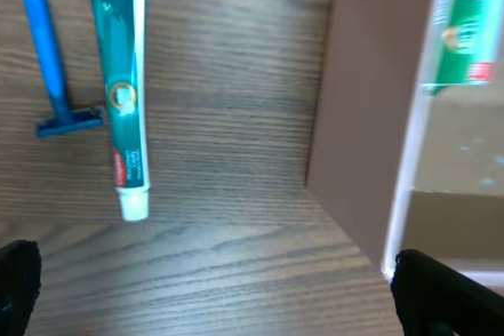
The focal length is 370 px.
(1) Does the blue razor at column 44, row 33 lie left or right of the jaws? Reply in plain English.
Solution: Aligning the TCP with the blue razor at column 44, row 33 requires a shift to the left.
(2) Does the teal toothpaste tube at column 124, row 90 lie left or right of the jaws? Reply in plain English.
Solution: Aligning the TCP with the teal toothpaste tube at column 124, row 90 requires a shift to the left.
(3) Measured only along the gripper's pointing direction, how far away from the fingertips is the blue razor at column 44, row 33? Reply in plain English.
Solution: Ignoring sideways offset, the blue razor at column 44, row 33 is ahead of the fingertips along the gripper's pointing direction by 13.8 centimeters.
(4) How far forward until the jaws are level with the teal toothpaste tube at column 124, row 90? Reply in plain English.
Solution: Measured along the approach axis, the fingertips are short of the teal toothpaste tube at column 124, row 90 by 13.0 centimeters.
(5) Camera frame question: should the TCP go up or down to point at the blue razor at column 44, row 33? Reply in plain English.
Solution: In the camera picture, the jaws need to travel toward the blue razor at column 44, row 33 by going up.
